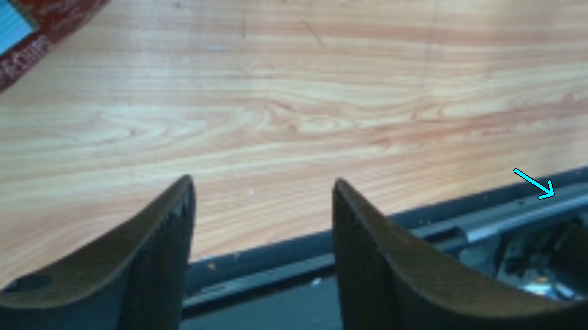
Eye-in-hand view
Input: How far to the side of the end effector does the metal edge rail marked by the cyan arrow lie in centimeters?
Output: To line the gripper up with the metal edge rail marked by the cyan arrow, it needs to move 26.9cm to the right.
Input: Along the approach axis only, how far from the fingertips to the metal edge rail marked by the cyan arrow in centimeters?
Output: The metal edge rail marked by the cyan arrow lies ahead of the gripper tips, along the gripper axis, by 17.0cm.
